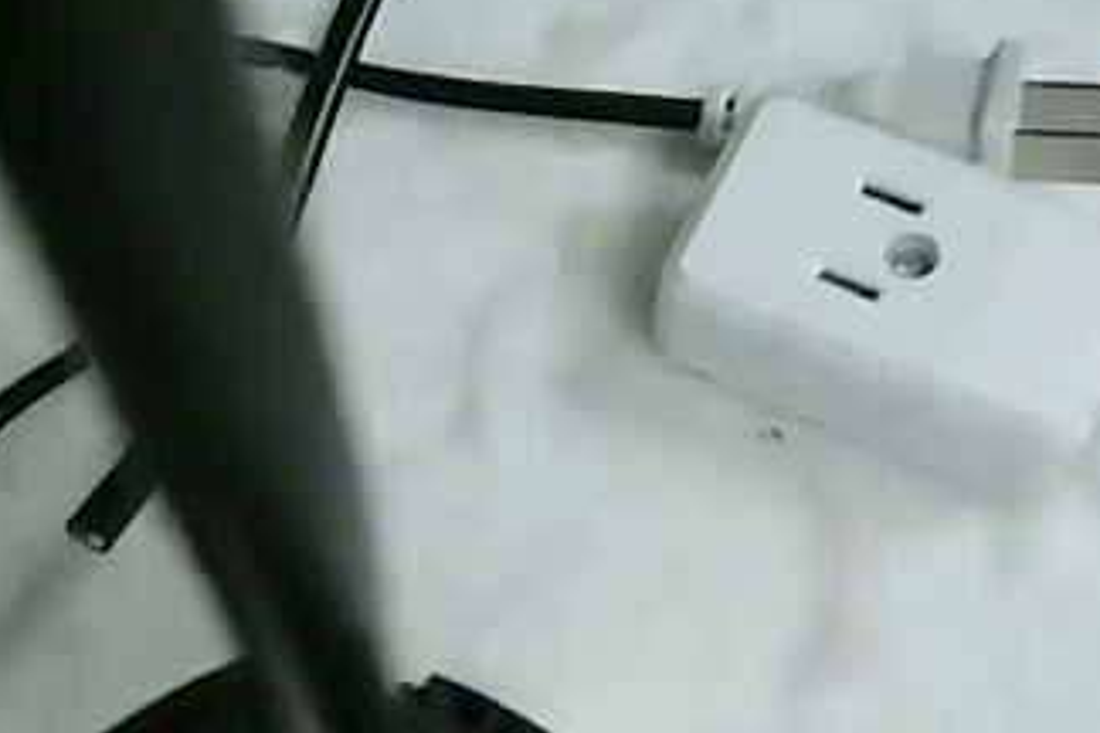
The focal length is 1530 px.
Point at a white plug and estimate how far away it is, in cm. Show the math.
Pixel: (877, 290)
Opposite edges: (852, 440), (966, 164)
Size in the image = √((966 − 852)² + (440 − 164)²) = 299 px
Physical size ≈ 3.4 cm
Depth = focal length × physical size / size in the image = 1530 × 3.4 / 299 = 17.4 cm
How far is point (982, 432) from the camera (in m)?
0.160
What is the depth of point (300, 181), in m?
0.197
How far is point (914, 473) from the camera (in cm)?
17.6
